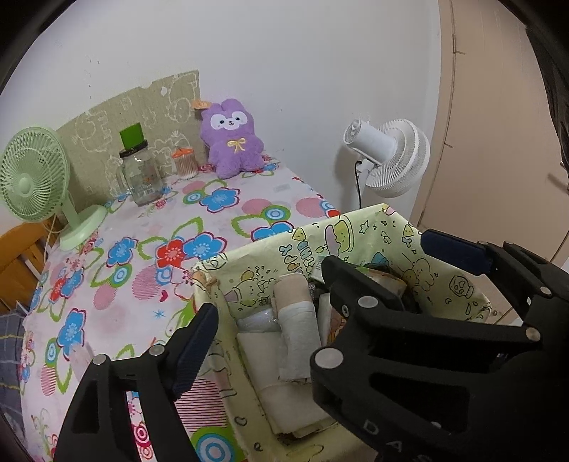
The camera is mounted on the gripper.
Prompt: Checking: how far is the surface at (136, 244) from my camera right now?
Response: 326 millimetres

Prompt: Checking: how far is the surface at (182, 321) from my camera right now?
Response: 224 millimetres

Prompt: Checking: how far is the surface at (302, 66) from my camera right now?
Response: 483 millimetres

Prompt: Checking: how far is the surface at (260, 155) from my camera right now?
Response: 489 millimetres

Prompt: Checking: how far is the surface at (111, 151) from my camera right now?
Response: 402 millimetres

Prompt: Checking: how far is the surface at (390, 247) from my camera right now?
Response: 207 millimetres

